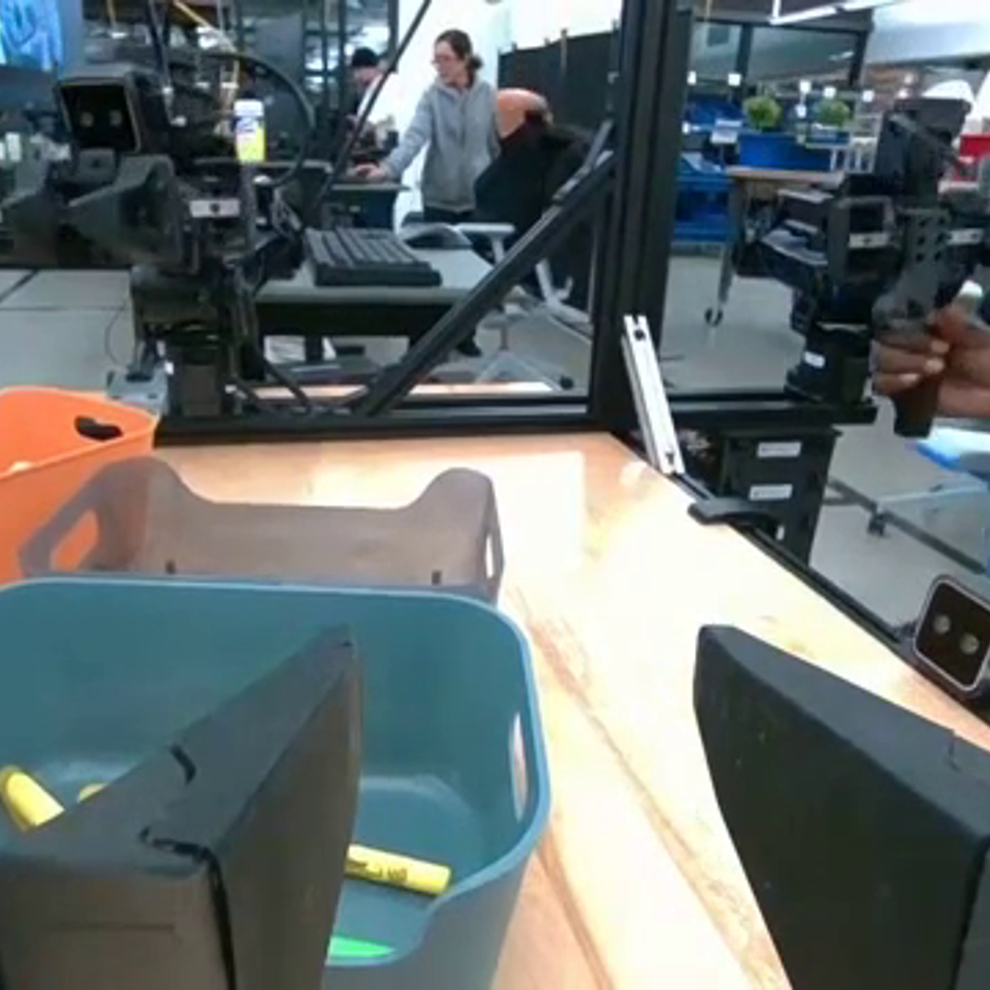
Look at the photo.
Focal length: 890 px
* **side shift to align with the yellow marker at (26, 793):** 159 mm to the left
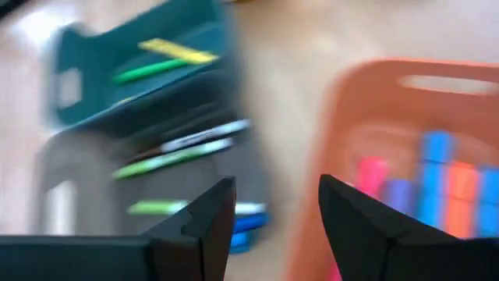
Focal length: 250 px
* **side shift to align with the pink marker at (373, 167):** 93 mm to the right
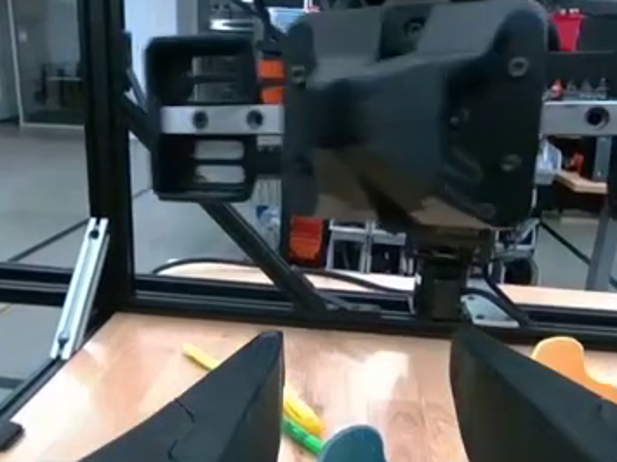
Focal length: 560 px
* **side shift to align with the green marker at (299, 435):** 18 mm to the left
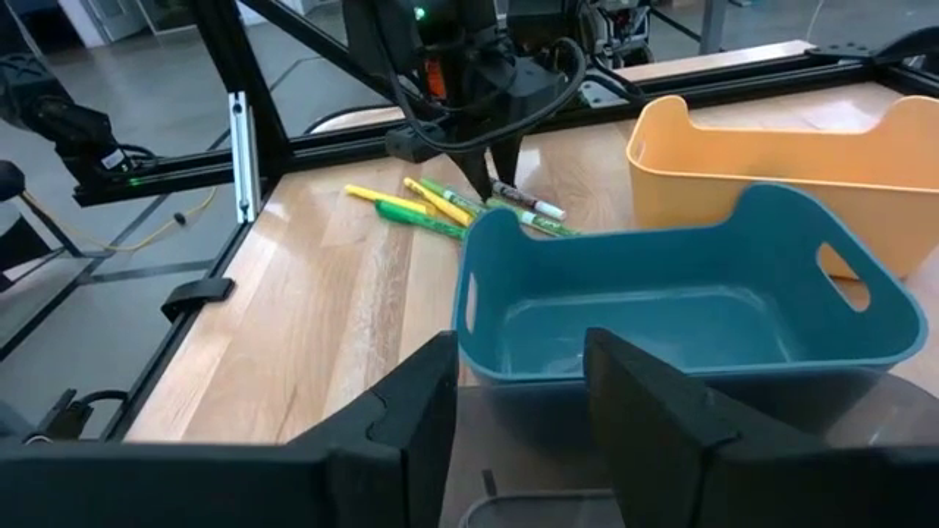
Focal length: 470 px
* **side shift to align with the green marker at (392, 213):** 89 mm to the left
